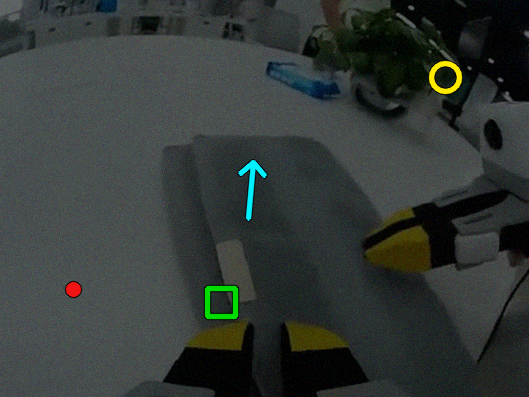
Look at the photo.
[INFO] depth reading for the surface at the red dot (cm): 11.5
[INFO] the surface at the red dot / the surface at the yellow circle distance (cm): 79.9
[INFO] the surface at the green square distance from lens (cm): 13.7
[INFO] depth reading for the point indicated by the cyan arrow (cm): 22.8
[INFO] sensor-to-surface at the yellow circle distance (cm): 48.6
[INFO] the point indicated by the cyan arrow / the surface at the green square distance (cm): 13.1
